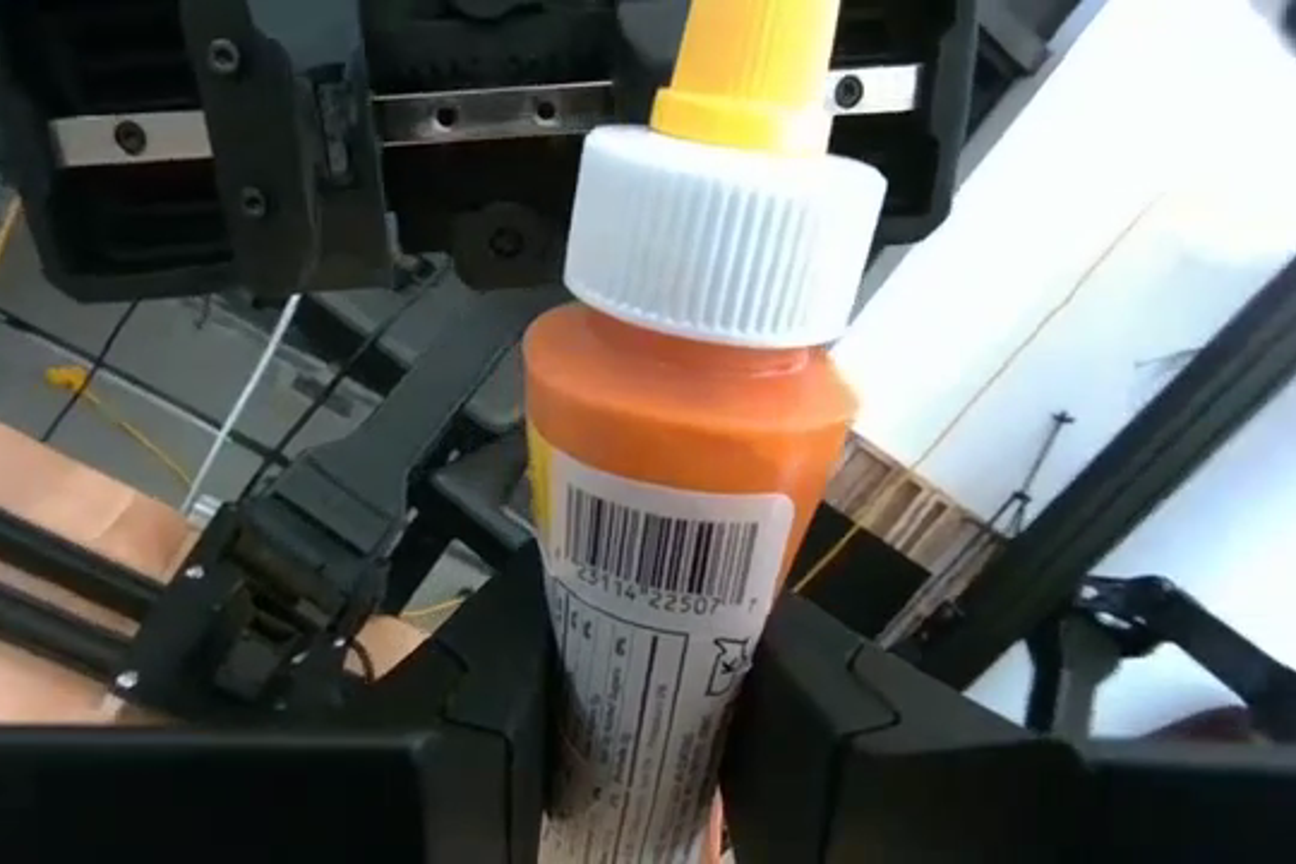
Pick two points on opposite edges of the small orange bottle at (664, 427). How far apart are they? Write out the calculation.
True size ≈ 2.9 cm
Endpoints: (529, 410), (839, 451)
Apparent size = √((839 - 529)² + (451 - 410)²) = 313 px
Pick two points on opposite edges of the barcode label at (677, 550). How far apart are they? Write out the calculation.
True size ≈ 1.8 cm
Endpoints: (562, 527), (752, 565)
Apparent size = √((752 - 562)² + (565 - 527)²) = 194 px
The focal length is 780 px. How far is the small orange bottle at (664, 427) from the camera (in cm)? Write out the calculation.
Depth = focal length · true size / apparent size = 780 · 2.9 / 313 = 7.2 cm
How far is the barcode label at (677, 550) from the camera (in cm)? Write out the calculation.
Depth = focal length · true size / apparent size = 780 · 1.8 / 194 = 7.2 cm
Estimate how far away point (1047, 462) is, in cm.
326.3
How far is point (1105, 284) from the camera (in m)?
2.95
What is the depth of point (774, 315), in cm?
6.7
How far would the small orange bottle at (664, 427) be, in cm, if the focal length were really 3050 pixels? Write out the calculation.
Depth = focal length · true size / apparent size = 3050 · 2.9 / 313 = 28.3 cm
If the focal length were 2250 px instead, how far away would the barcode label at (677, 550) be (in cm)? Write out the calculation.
Depth = focal length · true size / apparent size = 2250 · 1.8 / 194 = 20.9 cm
